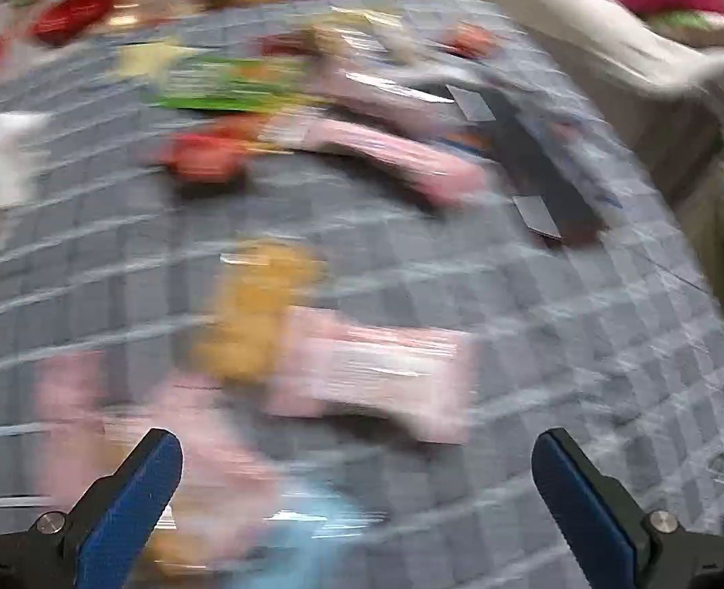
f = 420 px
- Roughly how far is the surface at x=552, y=84 from the surface at x=364, y=509 in the actual scene?
- I get 38.0 cm.
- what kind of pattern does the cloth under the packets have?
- it has pale lines crossing over a grey background, like a check.
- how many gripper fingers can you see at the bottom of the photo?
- two fingers
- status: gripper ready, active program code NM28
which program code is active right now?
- the active program code is NM28.
- Measure the straight-line distance from the surface at x=387, y=433 to the pink-and-white snack packet seen at x=373, y=373.
- Looks like 3.1 cm.
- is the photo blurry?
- yes, the packets and the cloth look smeared by motion.
